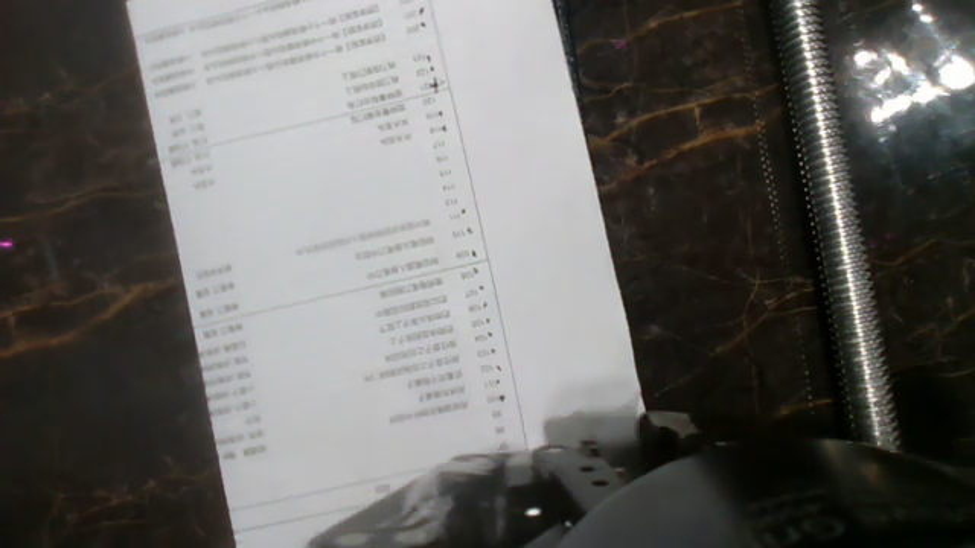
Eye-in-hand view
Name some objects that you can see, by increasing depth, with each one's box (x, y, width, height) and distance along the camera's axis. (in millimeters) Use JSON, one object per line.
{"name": "silver metal hose", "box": [774, 0, 126, 451], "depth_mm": 230}
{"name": "white printed paper", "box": [129, 0, 509, 548], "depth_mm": 246}

